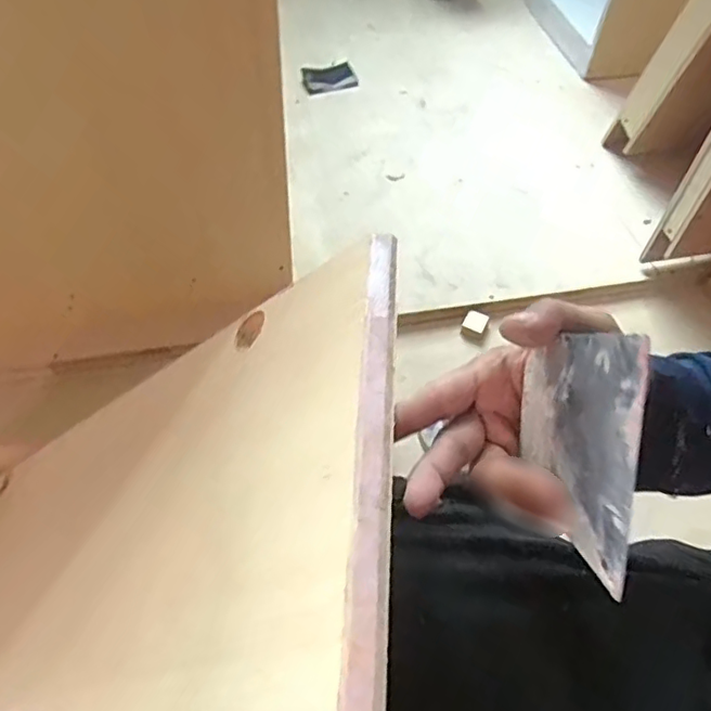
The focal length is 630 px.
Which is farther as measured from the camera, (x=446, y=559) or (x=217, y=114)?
(x=217, y=114)

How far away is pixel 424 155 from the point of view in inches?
46.39

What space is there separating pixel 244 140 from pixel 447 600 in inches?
25.43

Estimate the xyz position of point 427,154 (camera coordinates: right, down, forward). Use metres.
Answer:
(0.135, -0.378, 1.181)

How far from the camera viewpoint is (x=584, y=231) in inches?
42.83

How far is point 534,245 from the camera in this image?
1078 millimetres

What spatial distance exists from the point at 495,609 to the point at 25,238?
82.2 cm

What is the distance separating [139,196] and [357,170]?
16.97 inches

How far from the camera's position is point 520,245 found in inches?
41.83

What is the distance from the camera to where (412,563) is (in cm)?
42.3

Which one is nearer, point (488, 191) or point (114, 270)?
point (114, 270)

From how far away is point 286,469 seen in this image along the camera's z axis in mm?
464

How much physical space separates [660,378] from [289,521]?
263 mm

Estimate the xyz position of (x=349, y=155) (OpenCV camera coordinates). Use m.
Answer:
(-0.012, -0.386, 1.213)

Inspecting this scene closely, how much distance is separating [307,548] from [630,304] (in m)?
0.77

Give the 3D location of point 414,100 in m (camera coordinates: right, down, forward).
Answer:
(0.124, -0.534, 1.314)

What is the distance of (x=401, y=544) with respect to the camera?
1.407 ft

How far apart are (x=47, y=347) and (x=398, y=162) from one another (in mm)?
683

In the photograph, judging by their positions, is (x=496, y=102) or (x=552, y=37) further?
(x=552, y=37)

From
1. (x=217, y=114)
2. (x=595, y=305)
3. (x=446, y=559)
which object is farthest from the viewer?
(x=595, y=305)

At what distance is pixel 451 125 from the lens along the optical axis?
1257 millimetres

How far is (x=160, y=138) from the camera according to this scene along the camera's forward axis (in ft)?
2.75

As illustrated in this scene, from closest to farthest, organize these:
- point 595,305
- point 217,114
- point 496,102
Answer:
point 217,114 < point 595,305 < point 496,102
